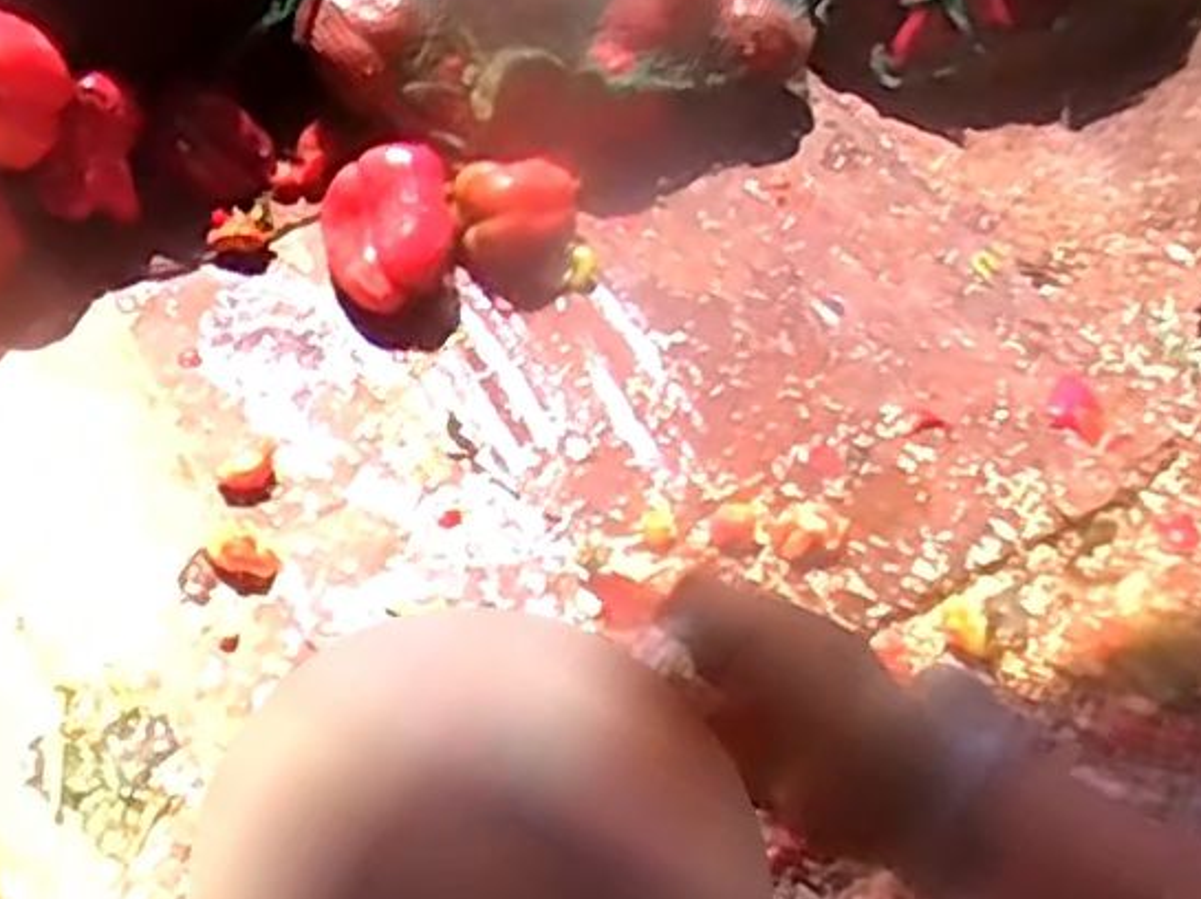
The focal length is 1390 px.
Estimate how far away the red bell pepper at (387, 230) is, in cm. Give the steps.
Endpoints: (387, 143), (387, 317)
Actual size ≈ 12.9 cm
Size in the image = 317 - 143 = 174 px
Depth = focal length · actual size / size in the image = 1390 · 12.9 / 174 = 103.1 cm
